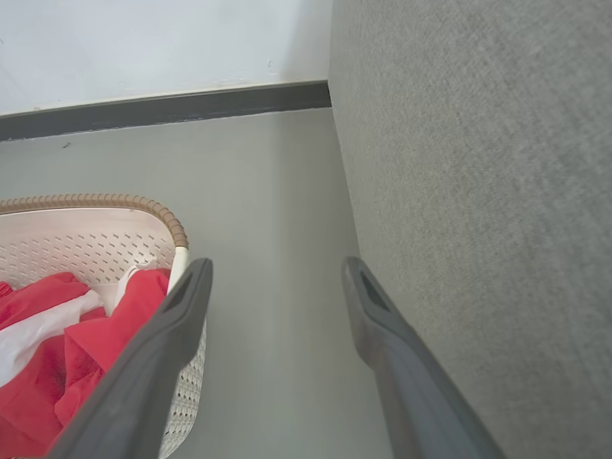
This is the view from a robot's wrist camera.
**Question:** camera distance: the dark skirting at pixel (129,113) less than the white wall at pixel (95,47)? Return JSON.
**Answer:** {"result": false}

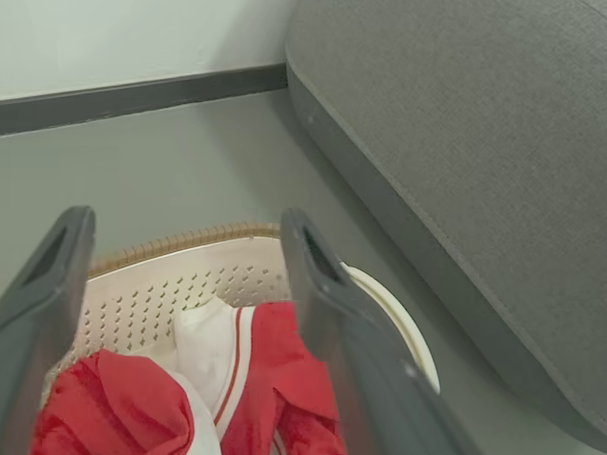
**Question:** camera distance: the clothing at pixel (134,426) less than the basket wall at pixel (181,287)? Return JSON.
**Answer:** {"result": true}

